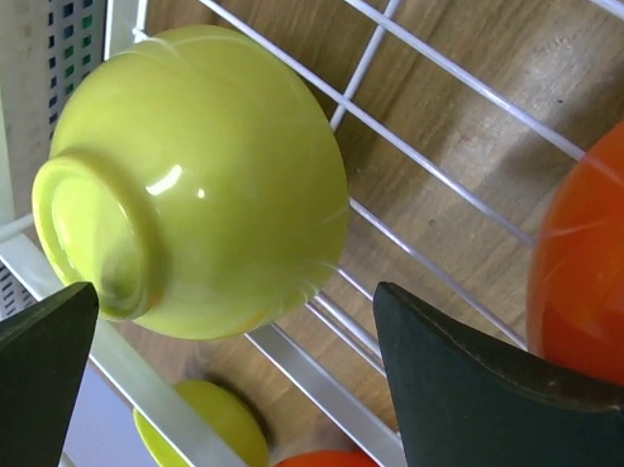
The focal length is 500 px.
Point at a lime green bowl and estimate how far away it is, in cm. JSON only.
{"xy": [191, 186], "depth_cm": 12.9}
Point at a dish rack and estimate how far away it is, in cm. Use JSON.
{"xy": [22, 3], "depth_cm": 19.2}
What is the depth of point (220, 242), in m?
0.132
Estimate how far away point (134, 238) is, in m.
0.128
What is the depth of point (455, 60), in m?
0.160
